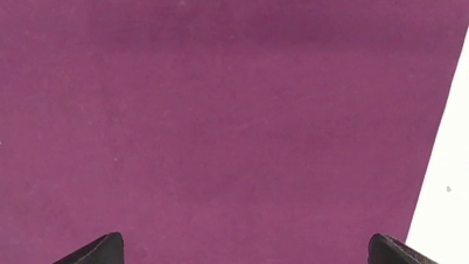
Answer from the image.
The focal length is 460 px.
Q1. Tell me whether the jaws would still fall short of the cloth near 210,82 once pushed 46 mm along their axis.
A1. yes

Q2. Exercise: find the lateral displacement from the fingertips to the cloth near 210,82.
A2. left by 19 mm

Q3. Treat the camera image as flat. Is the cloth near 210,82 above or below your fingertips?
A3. above

